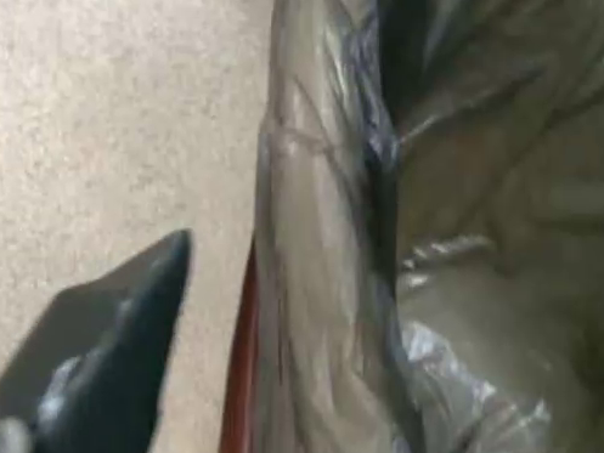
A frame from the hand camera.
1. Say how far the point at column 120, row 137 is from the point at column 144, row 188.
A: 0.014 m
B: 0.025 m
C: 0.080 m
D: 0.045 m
B
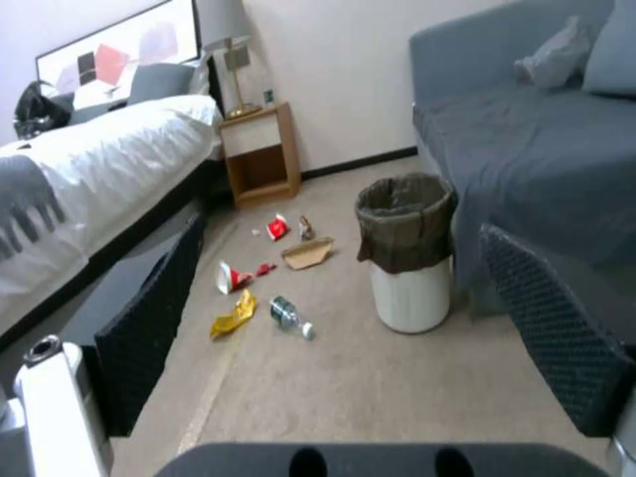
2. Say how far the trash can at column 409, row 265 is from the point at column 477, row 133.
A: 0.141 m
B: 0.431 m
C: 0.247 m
B
